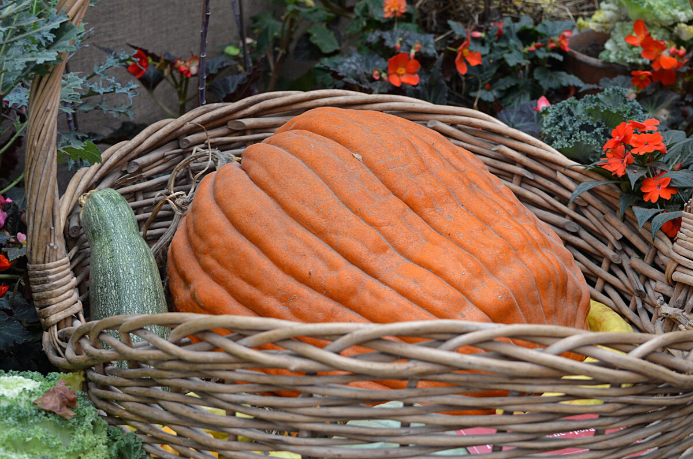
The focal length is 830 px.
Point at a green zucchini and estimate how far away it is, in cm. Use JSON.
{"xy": [119, 261], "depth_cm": 104.9}
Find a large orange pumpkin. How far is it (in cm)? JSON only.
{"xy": [369, 233], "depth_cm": 99.7}
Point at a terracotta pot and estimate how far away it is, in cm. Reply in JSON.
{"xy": [589, 58], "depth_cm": 172.7}
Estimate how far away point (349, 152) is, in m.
1.08
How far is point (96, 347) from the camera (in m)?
0.89
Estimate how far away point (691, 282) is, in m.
1.03
